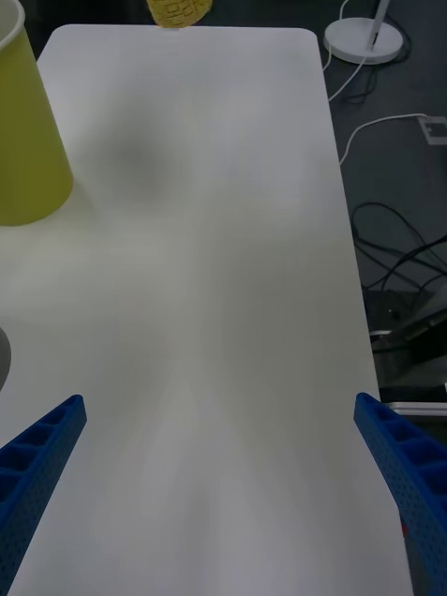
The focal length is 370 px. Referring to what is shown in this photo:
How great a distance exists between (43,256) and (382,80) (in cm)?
233.9

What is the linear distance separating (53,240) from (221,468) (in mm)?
389

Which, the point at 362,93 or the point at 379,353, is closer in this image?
the point at 379,353

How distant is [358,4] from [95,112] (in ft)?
8.877

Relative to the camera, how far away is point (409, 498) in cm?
11.5

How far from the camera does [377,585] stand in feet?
1.084

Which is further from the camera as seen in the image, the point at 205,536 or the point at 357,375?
the point at 357,375

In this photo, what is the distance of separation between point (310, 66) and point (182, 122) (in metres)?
0.310

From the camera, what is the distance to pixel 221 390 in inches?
16.33

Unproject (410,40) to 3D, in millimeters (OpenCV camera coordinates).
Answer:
(1177, -1616, 2303)

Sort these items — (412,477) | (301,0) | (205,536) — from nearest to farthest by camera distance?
(412,477) < (205,536) < (301,0)

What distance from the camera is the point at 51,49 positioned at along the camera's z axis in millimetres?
799

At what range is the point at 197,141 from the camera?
24.79 inches

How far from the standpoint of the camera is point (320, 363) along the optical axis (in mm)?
426

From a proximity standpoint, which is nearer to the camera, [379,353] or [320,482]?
[320,482]

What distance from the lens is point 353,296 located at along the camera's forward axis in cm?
46.8

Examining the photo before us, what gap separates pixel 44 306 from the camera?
477 millimetres

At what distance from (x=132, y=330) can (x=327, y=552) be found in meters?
0.311

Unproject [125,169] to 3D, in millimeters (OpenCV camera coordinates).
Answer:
(-161, -211, 602)

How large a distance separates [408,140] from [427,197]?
39.4cm

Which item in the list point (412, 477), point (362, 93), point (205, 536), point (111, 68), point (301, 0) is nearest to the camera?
point (412, 477)

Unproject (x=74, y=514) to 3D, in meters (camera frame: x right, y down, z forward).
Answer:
(-0.150, 0.217, 0.365)

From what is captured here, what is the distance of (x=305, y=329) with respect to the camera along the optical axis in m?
0.446
